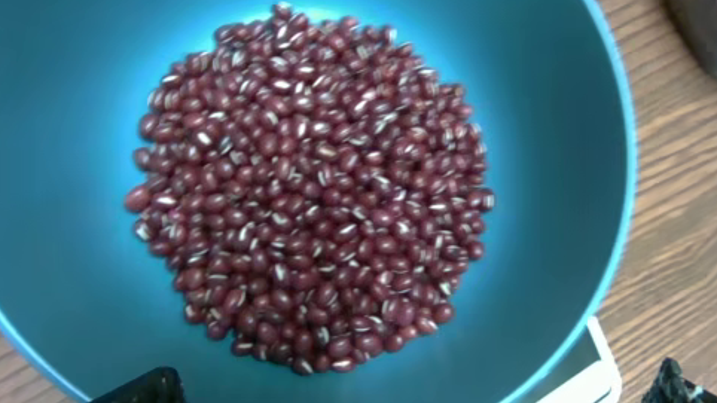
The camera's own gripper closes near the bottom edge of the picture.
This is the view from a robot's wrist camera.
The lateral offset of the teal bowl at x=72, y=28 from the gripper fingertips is 3.6 inches to the left.
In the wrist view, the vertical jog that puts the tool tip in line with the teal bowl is 2.5 inches up.
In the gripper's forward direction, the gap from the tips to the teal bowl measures 2.6 inches.
